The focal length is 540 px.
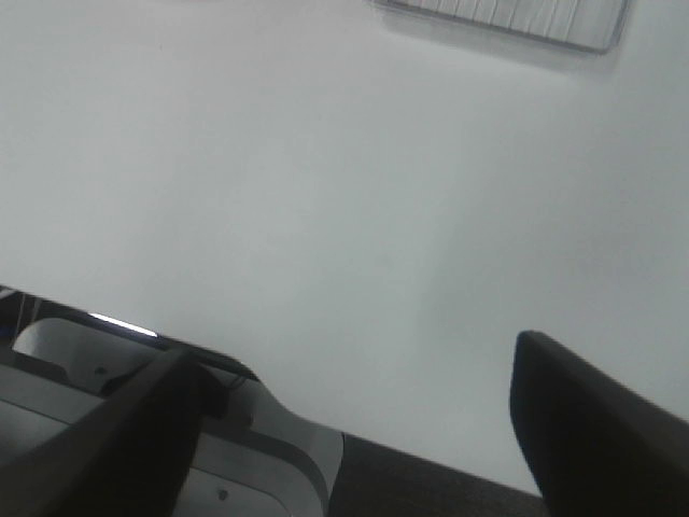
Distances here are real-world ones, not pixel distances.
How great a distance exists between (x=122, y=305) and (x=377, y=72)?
0.728ft

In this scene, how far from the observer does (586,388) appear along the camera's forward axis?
0.09 m

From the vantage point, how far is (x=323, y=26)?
0.34 m

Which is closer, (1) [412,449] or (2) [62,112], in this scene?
(1) [412,449]

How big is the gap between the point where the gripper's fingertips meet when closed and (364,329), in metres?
0.22

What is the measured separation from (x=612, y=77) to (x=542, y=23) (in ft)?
0.17

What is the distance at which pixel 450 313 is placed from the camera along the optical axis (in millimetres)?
329

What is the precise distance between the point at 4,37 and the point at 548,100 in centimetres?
35.6

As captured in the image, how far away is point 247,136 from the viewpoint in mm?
344

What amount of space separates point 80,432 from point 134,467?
0.036 feet

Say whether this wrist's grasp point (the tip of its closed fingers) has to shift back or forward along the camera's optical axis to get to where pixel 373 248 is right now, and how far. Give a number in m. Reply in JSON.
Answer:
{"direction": "forward", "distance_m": 0.214}

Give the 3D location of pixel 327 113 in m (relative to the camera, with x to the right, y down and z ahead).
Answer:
(-0.011, -0.079, 0.338)

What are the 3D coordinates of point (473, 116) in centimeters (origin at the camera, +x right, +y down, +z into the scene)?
(7.8, -7.4, 32.8)

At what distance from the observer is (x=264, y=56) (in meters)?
0.34

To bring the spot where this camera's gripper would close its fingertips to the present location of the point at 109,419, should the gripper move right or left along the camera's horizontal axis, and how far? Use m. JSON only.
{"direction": "left", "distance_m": 0.038}

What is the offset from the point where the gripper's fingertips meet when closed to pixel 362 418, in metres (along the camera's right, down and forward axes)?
(0.011, 0.080, 0.215)

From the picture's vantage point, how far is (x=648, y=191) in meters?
0.32

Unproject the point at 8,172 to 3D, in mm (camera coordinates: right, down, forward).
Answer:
(-226, -44, 365)

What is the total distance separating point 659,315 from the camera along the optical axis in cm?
31.5

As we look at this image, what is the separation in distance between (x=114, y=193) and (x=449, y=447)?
266 millimetres

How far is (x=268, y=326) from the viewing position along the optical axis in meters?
0.34

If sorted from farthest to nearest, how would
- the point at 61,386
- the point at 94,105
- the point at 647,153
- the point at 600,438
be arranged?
the point at 61,386 > the point at 94,105 > the point at 647,153 > the point at 600,438

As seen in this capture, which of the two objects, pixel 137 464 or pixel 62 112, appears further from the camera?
pixel 62 112

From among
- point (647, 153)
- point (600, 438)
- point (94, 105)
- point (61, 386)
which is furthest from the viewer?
point (61, 386)

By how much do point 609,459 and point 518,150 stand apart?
26.6cm

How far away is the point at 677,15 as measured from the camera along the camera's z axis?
31.4cm

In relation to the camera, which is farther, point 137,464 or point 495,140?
point 495,140
